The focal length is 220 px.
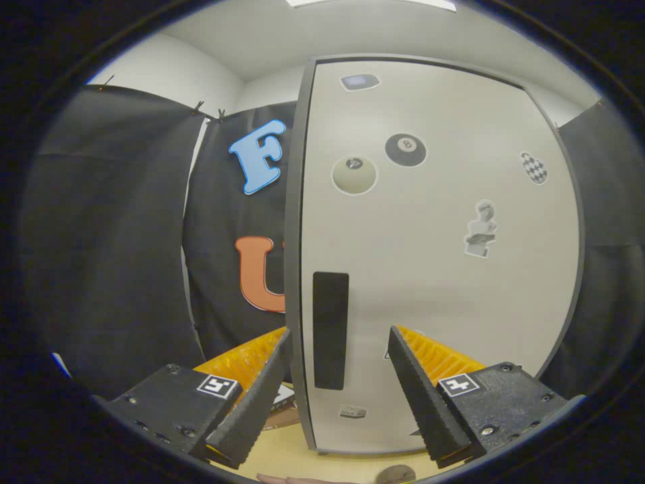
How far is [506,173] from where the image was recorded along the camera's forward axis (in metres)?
0.171

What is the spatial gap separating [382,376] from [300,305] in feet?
0.439

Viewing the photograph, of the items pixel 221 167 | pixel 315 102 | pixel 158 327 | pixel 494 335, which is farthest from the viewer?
pixel 221 167

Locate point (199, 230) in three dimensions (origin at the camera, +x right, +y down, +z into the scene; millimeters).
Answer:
(-509, -57, 812)

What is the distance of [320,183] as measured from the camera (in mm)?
223

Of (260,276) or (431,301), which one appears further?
(260,276)

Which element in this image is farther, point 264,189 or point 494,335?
point 264,189

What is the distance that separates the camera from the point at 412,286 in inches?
7.70

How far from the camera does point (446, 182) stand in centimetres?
19.0

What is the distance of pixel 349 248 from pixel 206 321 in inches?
33.79

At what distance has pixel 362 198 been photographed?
0.211 metres

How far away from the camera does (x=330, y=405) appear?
0.208 m

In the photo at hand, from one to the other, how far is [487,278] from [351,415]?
0.259 metres

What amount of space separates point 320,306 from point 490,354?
216mm

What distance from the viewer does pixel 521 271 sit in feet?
0.541

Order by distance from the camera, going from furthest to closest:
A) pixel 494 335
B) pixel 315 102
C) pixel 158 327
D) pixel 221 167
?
pixel 221 167 > pixel 158 327 > pixel 315 102 > pixel 494 335

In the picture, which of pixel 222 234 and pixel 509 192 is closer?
pixel 509 192

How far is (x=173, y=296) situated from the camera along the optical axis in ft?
2.398

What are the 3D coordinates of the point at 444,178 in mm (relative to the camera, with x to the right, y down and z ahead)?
(123, -76, 191)

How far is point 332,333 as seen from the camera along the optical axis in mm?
212

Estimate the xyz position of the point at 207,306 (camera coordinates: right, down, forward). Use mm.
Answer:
(-476, 298, 782)

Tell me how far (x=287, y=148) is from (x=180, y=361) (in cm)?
113.2

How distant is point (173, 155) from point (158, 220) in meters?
0.339
